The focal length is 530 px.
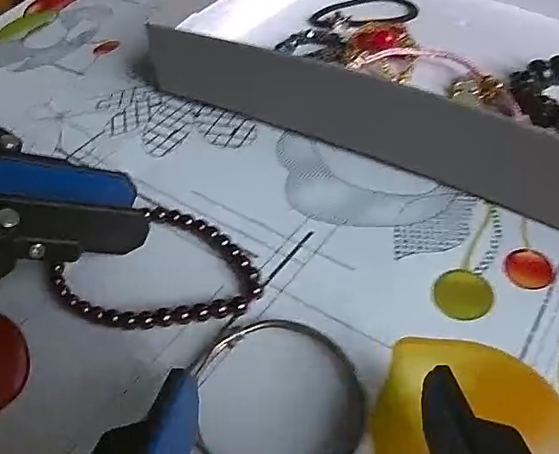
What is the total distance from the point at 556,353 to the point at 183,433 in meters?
0.106

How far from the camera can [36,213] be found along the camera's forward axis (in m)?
0.143

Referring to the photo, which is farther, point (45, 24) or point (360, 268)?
point (45, 24)

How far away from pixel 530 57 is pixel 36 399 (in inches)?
10.61

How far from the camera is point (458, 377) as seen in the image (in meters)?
0.134

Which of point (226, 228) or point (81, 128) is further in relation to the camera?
point (81, 128)

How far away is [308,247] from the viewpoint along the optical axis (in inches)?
6.77

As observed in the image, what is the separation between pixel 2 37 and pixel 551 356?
1.310ft

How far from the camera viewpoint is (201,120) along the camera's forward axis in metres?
0.227

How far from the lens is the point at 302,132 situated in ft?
0.681

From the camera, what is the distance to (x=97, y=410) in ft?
0.448

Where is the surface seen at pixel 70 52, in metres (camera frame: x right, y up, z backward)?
(-0.130, 0.109, -0.297)

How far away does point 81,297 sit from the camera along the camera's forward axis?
165 millimetres

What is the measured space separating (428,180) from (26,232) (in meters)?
0.138

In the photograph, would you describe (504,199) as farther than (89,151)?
No

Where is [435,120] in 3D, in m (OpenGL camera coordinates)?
(0.051, 0.035, -0.165)

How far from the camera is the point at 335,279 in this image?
161 mm
